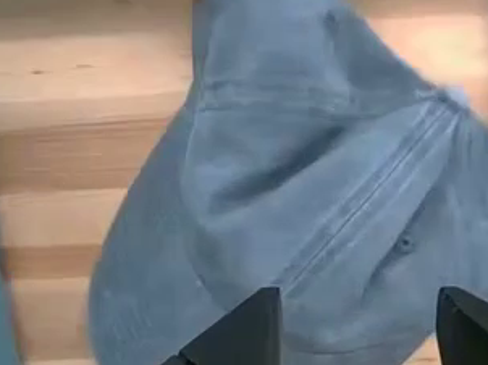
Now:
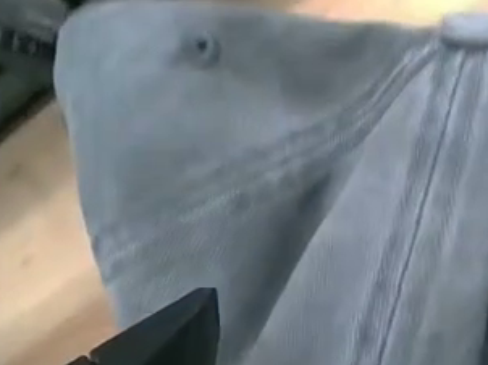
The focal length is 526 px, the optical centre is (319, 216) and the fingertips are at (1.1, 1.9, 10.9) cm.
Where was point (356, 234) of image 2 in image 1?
[360, 159]
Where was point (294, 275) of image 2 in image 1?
[313, 165]
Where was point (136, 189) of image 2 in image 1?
[260, 68]
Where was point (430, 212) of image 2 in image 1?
[402, 167]
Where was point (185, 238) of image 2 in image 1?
[279, 112]
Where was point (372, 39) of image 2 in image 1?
[402, 71]
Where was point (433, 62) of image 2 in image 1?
[430, 101]
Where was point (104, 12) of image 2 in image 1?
out of view
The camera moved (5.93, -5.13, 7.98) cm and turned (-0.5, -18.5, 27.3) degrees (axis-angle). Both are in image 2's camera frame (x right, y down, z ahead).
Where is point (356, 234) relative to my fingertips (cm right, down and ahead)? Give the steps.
Match in image 1: (360, 159)
Lens distortion: small
Without the rotation = (360, 159) rotated by (0.5, 18.5, -27.3) degrees = (499, 95)
Shift in x = 499 − 356 = 143 px
Pixels from centre = 499 − 319 = 180 px
Depth = (focal length × move right − pixels from centre × move ahead) / shift = (526 × 5.93 − 180 × 7.98) / 143 = (3119.18 − 1436.4) / 143 = 1682.78 / 143 = 11.8 cm
Right of the camera = (x − centre x) × depth / focal length = (356 − 319) × 11.8 / 526 = 0.8 cm
Down from the camera = (y − centre y) × depth / focal length = (234 − 216) × 11.8 / 526 = 0.4 cm
From the fingertips = (right, down, depth) − fingertips = (0.8, 0.4, 11.8) − (1.1, 1.9, 10.9) = (-0.3, -1.5, 0.9) cm
Between the fingers? maybe
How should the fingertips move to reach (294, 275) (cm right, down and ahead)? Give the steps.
Match in image 1: (313, 165)
Lens distortion: small
Without the rotation = (313, 165) rotated by (0.5, 18.5, -27.3) degrees = (456, 126)
Shift in x = 456 − 294 = 162 px
Pixels from centre = 456 − 319 = 137 px
Depth = (focal length × move right − pixels from centre × move ahead) / shift = (526 × 5.93 − 137 × 7.98) / 162 = (3119.18 − 1093.26) / 162 = 2025.92 / 162 = 12.5 cm
Right of the camera = (x − centre x) × depth / focal length = (294 − 319) × 12.5 / 526 = -0.6 cm
Down from the camera = (y − centre y) × depth / focal length = (275 − 216) × 12.5 / 526 = 1.4 cm
From the fingertips = (right, down, depth) − fingertips = (-0.6, 1.4, 12.5) − (1.1, 1.9, 10.9) = (-1.7, -0.5, 1.6) cm
Between the fingers? no
